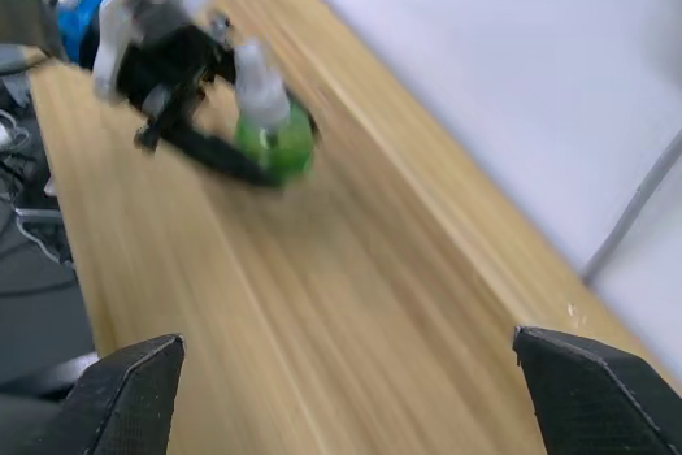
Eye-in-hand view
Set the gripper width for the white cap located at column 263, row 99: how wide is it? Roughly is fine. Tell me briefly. About 3 cm.
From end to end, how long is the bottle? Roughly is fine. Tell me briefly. Roughly 7 cm.
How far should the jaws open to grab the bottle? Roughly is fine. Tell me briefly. Around 4 cm, I'd say.
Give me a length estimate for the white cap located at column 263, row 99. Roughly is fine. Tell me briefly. 5 cm end to end.
